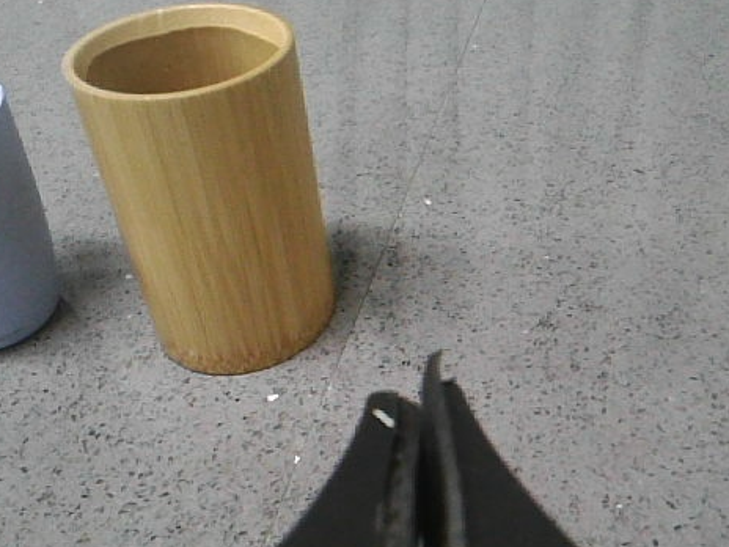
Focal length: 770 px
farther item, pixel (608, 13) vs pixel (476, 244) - pixel (608, 13)
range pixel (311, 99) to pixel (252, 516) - 31.7 cm
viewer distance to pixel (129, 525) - 28.0 cm
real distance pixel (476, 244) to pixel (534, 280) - 3.9 cm
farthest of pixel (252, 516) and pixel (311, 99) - pixel (311, 99)
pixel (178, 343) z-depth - 32.7 cm
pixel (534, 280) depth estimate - 35.7 cm
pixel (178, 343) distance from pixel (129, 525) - 7.5 cm
